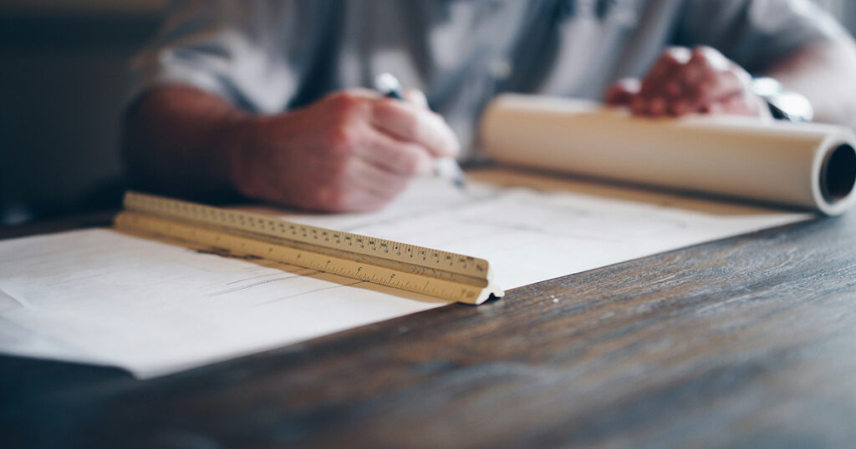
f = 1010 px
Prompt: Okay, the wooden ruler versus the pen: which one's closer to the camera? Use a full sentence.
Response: The nearer to the camera, of the wooden ruler and the pen, is the wooden ruler.

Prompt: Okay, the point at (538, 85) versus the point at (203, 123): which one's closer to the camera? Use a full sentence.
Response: The nearer to the camera, of the point at (538, 85) and the point at (203, 123), is the point at (203, 123).

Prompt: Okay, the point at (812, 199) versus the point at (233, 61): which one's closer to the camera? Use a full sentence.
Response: The nearer to the camera, of the point at (812, 199) and the point at (233, 61), is the point at (812, 199).

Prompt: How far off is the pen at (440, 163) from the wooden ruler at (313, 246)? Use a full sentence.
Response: Going straight from the wooden ruler at (313, 246) to the pen at (440, 163) covers 24.3cm.

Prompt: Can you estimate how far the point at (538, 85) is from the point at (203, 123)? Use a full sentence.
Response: Measured in 3D, the distance from the point at (203, 123) to the point at (538, 85) is 42.3cm.

